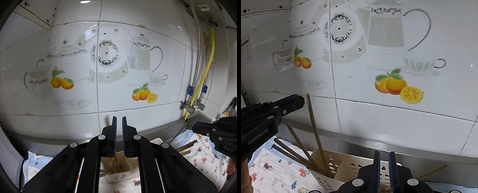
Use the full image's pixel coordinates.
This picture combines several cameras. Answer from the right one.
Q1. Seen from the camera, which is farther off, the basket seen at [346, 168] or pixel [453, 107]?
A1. the basket seen at [346, 168]

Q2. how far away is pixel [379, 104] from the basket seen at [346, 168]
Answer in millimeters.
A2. 168 millimeters

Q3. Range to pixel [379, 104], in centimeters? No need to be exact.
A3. 30 centimeters

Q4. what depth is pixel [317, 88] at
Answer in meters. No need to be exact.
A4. 0.35 meters

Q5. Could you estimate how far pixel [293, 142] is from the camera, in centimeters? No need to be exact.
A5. 47 centimeters

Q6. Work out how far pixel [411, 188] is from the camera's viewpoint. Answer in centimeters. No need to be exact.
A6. 6 centimeters

